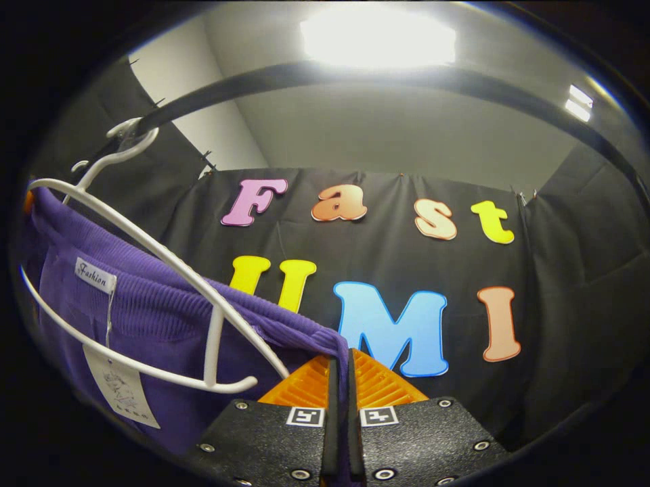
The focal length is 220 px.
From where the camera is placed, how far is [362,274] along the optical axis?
2.136 ft

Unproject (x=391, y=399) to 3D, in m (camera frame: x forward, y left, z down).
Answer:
(0.071, -0.028, 0.080)

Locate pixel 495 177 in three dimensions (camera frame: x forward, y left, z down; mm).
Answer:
(1826, -1941, -889)

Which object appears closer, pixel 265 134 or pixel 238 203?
pixel 238 203

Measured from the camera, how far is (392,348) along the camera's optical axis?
49.1cm

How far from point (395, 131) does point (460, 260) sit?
1756 mm

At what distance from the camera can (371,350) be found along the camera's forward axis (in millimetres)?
495

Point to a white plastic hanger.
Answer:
[179, 270]

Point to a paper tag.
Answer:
(121, 389)

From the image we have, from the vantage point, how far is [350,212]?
83.0 centimetres

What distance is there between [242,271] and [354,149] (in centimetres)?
199.9

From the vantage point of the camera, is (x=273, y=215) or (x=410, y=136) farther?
(x=410, y=136)

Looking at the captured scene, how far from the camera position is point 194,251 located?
31.75 inches

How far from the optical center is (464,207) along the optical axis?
0.80 m

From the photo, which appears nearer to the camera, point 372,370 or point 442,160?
point 372,370

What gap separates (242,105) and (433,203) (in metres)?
2.22

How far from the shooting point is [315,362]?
0.12 meters

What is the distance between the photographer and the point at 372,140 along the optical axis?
1971 mm

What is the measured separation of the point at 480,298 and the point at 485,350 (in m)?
0.19
